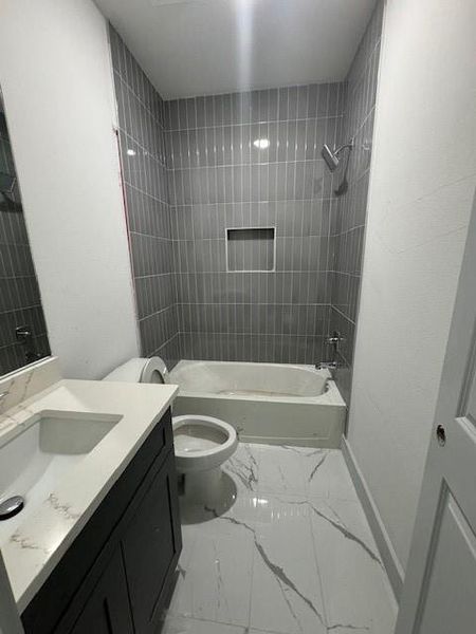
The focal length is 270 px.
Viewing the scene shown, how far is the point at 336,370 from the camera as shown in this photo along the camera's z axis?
211 centimetres

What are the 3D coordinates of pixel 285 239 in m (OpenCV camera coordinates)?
(0.40, -0.66, 2.32)

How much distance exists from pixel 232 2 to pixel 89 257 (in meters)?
1.46

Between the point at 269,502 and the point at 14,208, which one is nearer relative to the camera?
the point at 14,208

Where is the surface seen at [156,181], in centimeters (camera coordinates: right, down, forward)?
(-64, -105, 211)

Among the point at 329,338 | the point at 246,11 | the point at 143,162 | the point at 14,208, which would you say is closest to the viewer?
the point at 14,208

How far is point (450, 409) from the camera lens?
0.65 m

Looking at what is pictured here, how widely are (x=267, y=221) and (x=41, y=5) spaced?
5.43 feet

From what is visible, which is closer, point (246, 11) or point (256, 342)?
point (246, 11)

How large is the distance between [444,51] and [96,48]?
1574mm

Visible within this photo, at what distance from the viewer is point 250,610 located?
42.2 inches

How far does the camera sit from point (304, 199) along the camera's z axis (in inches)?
87.8

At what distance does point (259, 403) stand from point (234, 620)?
1.09 m

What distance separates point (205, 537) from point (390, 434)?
1.03m

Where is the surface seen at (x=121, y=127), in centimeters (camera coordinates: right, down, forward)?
(-70, -113, 162)

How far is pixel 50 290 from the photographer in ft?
3.70

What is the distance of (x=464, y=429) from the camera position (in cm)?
60

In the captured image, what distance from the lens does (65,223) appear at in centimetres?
121

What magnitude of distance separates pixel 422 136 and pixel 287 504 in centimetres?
184

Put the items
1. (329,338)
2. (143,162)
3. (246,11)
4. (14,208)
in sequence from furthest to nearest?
(329,338), (143,162), (246,11), (14,208)

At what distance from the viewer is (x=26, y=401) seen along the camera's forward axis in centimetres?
99

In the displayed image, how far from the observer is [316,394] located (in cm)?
232
